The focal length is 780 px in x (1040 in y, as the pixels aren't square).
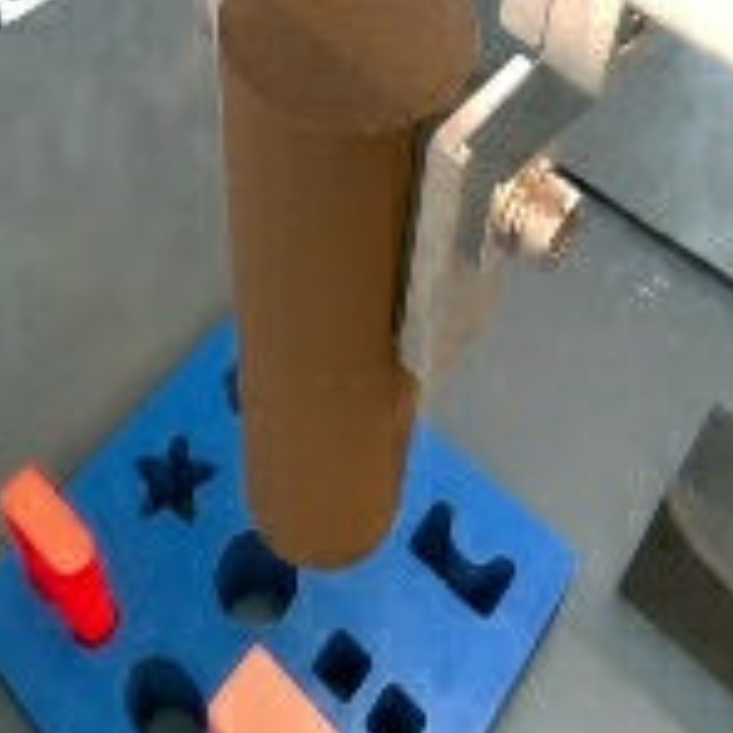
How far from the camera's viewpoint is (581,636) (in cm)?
44.7

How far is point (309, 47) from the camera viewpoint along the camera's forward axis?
0.409 ft

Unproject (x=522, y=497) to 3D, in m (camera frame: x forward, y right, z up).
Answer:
(0.491, 0.096, -0.061)

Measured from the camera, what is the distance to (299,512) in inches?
7.21

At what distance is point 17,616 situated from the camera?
0.371 m

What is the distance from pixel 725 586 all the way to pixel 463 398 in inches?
7.14

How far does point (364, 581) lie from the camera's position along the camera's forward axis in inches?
15.61

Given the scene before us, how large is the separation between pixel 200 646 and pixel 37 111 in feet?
0.810

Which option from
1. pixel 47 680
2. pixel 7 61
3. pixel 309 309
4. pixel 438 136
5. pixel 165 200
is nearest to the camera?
pixel 438 136

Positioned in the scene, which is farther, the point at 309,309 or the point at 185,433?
the point at 185,433

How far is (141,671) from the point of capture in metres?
0.371

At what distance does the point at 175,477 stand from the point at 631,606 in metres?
0.270

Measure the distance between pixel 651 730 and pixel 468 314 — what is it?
34.8 centimetres

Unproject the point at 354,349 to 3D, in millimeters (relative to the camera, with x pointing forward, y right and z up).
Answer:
(146, -3, 2)

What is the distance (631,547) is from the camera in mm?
479

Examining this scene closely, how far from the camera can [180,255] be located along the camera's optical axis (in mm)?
491

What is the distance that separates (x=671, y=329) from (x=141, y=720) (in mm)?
410

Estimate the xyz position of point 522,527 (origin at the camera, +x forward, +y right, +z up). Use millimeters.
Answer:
(420, 82, -65)

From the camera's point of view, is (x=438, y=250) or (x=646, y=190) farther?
(x=646, y=190)

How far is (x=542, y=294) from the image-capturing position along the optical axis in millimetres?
579

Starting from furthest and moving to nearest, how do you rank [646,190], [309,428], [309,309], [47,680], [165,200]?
[646,190], [165,200], [47,680], [309,428], [309,309]

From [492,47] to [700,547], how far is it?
37.8cm
